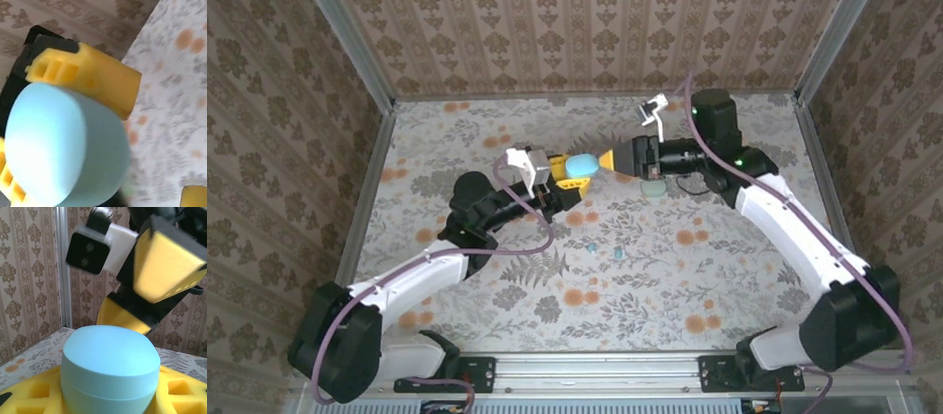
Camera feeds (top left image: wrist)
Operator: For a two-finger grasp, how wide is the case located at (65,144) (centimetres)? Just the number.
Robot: 4
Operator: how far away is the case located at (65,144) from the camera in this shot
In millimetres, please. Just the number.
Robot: 103
